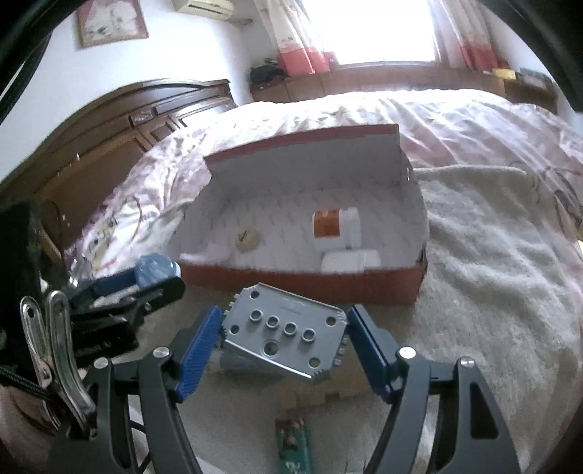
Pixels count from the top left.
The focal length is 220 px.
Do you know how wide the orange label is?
0.9 inches
